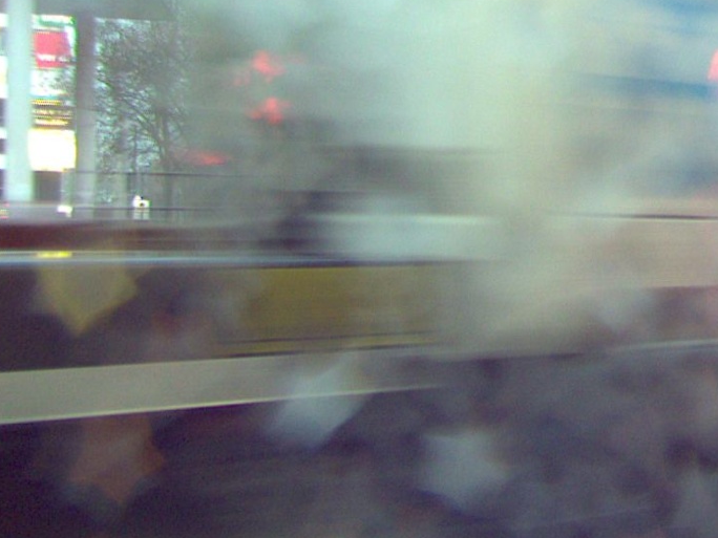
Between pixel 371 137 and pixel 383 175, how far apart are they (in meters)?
0.14

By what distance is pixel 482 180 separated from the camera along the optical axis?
1277mm

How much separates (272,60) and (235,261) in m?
0.50

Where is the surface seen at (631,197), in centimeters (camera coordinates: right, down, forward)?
(37, -9, 139)

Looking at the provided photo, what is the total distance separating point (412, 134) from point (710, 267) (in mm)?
533

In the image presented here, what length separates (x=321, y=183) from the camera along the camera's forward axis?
183 cm

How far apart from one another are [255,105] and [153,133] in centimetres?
57

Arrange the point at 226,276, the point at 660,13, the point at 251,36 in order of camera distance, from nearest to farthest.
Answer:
the point at 660,13 < the point at 226,276 < the point at 251,36

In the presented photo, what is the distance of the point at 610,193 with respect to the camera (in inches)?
53.9

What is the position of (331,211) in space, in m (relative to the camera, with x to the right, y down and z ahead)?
(-0.04, -0.09, 1.73)

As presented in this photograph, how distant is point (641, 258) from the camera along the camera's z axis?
149cm

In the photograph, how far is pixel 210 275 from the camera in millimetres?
1930

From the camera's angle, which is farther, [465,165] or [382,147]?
[382,147]

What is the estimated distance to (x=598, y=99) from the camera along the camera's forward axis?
1.38 metres

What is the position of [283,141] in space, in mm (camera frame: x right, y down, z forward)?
(-149, -251, 2157)

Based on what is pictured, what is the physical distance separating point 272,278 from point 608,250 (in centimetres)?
81

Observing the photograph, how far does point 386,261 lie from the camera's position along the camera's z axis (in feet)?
5.83

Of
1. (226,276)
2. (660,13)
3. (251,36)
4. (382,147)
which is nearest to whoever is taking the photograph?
(660,13)

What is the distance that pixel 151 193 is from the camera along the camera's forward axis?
275 centimetres

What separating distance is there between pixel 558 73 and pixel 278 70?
1.00m

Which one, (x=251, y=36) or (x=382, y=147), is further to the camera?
(x=251, y=36)

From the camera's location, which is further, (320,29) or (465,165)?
(320,29)

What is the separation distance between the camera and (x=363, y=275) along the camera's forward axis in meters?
1.92
